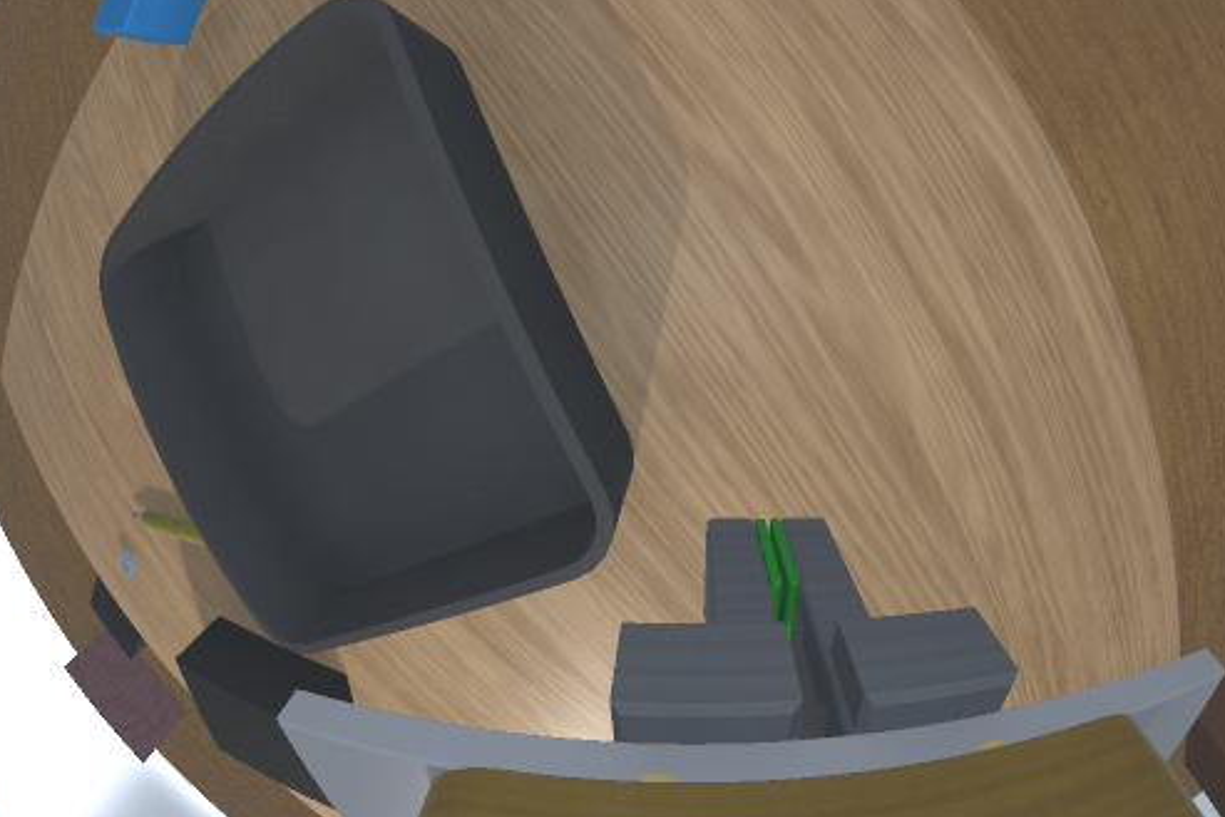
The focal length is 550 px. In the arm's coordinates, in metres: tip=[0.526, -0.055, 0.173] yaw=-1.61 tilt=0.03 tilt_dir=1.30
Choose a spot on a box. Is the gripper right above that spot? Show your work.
Box: at (252, 699)
Spot straight below the gripper: (734, 420)
Gap right in the image: about -0.233 m
Gap up in the image: about -0.139 m
Image right, in the arm's axes = (cos(yaw), sin(yaw)) = (cos(-1.61), sin(-1.61)) = (-0.039, -0.999)
Image up, in the arm's axes = (-sin(yaw), cos(yaw)) = (0.999, -0.039)
Move = gap right * image right + gap up * image up = -0.233 * (-0.039, -0.999) + (-0.139) * (0.999, -0.039) = (-0.130, 0.238) m
Target = tip + move = (0.526, -0.055) + (-0.130, 0.238) = (0.396, 0.183) m
Distance to move = sqrt((-0.130)^2 + 0.238^2) = 0.271 m
Lined up (within 0.02 m)? 0.271 >= 0.02, so no
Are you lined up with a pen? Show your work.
Pen: at (170, 525)
Spot straight below the gripper: (734, 420)
Gap right in the image: about -0.296 m
Gap up in the image: about -0.063 m
Image right, in the arm's axes = (cos(yaw), sin(yaw)) = (cos(-1.61), sin(-1.61)) = (-0.039, -0.999)
Image up, in the arm's axes = (-sin(yaw), cos(yaw)) = (0.999, -0.039)
Move = gap right * image right + gap up * image up = -0.296 * (-0.039, -0.999) + (-0.063) * (0.999, -0.039) = (-0.051, 0.298) m
Target = tip + move = (0.526, -0.055) + (-0.051, 0.298) = (0.475, 0.243) m
Distance to move = sqrt((-0.051)^2 + 0.298^2) = 0.302 m
Lined up (within 0.02 m)? 0.302 >= 0.02, so no
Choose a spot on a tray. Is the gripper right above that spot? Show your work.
Tray: at (361, 343)
Spot straight below the gripper: (734, 420)
Gap right in the image: about -0.134 m
Gap up in the image: about 0.027 m
Image right, in the arm's axes = (cos(yaw), sin(yaw)) = (cos(-1.61), sin(-1.61)) = (-0.039, -0.999)
Image up, in the arm's axes = (-sin(yaw), cos(yaw)) = (0.999, -0.039)
Move = gap right * image right + gap up * image up = -0.134 * (-0.039, -0.999) + 0.027 * (0.999, -0.039) = (0.032, 0.133) m
Target = tip + move = (0.526, -0.055) + (0.032, 0.133) = (0.558, 0.078) m
Distance to move = sqrt(0.032^2 + 0.133^2) = 0.137 m
Lined up (within 0.02 m)? 0.137 >= 0.02, so no
